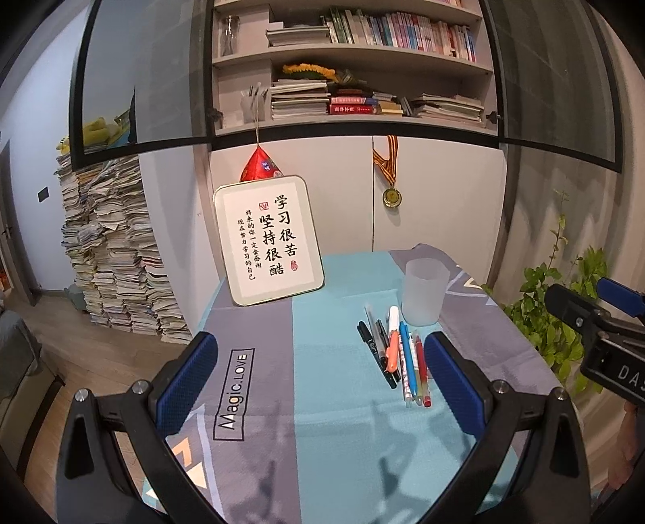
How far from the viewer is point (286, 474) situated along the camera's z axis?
0.612 feet

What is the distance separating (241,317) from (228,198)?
0.23 metres

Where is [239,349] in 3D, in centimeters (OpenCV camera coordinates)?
(-13.3, 13.7, 36.1)

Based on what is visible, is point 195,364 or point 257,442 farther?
point 257,442

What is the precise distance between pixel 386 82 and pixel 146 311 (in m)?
1.54

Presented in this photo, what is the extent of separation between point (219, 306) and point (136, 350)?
3.286 ft

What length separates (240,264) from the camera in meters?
0.46

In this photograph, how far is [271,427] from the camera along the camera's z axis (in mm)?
241

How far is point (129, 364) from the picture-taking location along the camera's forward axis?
34.60 inches

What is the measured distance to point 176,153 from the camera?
23.69 inches

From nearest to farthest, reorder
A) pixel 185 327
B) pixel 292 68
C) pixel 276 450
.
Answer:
pixel 276 450 < pixel 292 68 < pixel 185 327

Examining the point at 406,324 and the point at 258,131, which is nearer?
the point at 406,324

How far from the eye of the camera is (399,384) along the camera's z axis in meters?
0.29

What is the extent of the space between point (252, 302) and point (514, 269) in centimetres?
100.6

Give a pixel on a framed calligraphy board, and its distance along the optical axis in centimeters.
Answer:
(269,239), 47.2 centimeters

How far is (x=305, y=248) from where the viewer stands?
0.49 meters

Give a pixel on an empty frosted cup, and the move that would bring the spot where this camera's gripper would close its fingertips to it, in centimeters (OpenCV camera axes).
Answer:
(424,292), offset (15.6, 1.1, 22.7)

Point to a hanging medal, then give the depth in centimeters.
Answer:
(392, 196), 73.6 centimeters

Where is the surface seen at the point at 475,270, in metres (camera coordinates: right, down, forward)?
(0.626, 0.028, 0.882)

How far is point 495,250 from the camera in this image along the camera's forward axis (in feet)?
2.78
